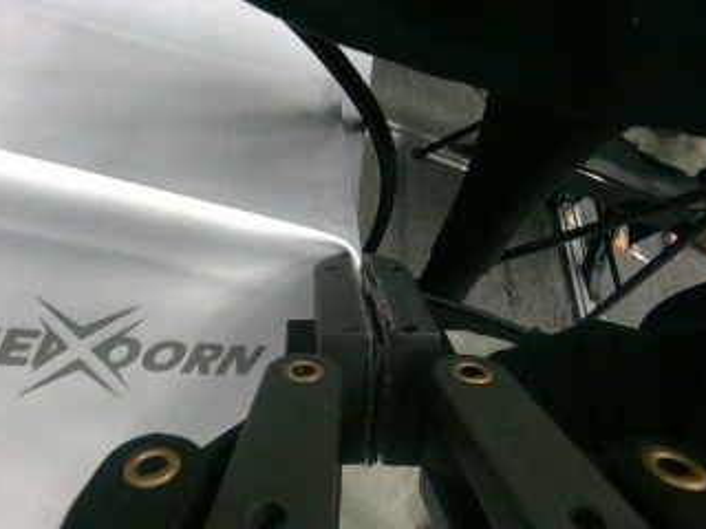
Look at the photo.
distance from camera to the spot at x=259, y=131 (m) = 0.248
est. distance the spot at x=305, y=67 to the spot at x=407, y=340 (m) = 0.237
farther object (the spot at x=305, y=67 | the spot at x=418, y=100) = spot at x=418, y=100
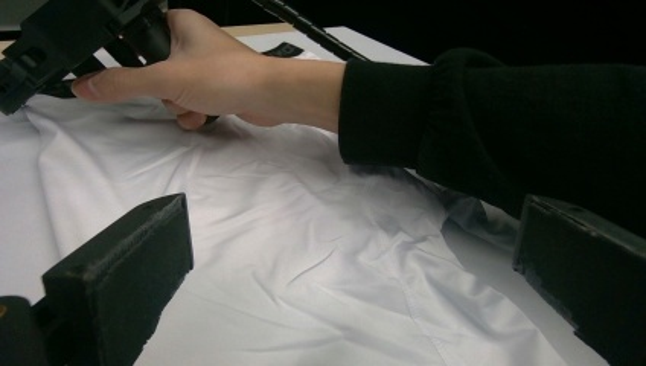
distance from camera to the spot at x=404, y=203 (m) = 0.249
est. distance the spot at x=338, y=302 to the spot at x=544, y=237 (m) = 0.122
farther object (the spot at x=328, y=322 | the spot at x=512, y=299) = spot at x=512, y=299
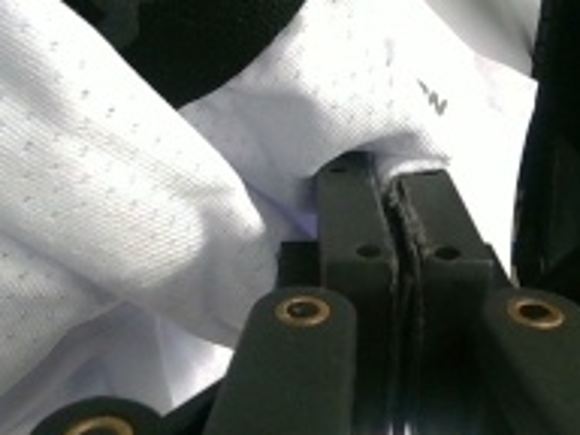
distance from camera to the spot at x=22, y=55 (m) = 0.074
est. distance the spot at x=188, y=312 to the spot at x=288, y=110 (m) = 0.034
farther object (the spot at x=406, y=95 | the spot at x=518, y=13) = spot at x=518, y=13
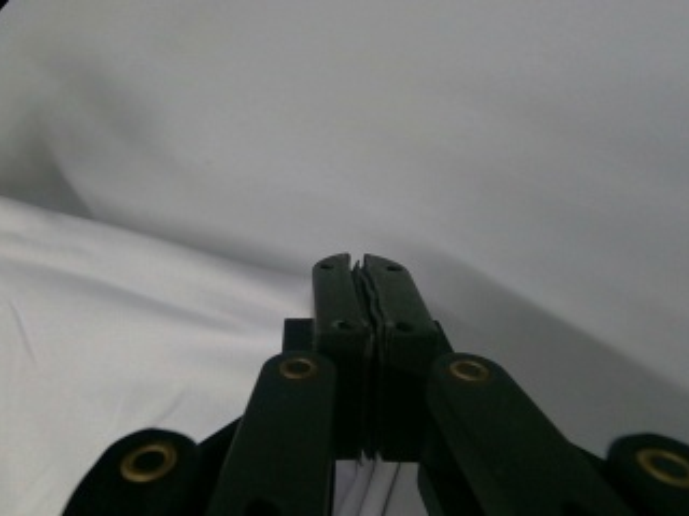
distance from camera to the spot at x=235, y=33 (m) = 0.226
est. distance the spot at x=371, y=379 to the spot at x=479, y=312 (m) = 0.052
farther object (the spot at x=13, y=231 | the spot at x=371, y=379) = spot at x=13, y=231
